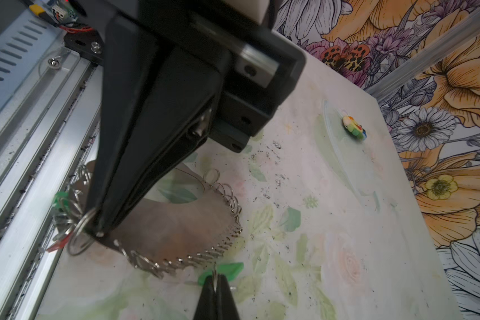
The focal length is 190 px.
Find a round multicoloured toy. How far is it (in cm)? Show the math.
Pixel: (352, 127)
Endpoints: (343, 117), (365, 138)
Apparent size = √((365 - 343)² + (138 - 117)²) = 30 px
Physical size ≈ 7.0 cm
Depth = focal length · physical size / apparent size = 190 · 7.0 / 30 = 44.3 cm
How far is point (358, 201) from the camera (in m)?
0.379
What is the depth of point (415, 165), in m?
0.547
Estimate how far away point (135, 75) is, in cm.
7.0
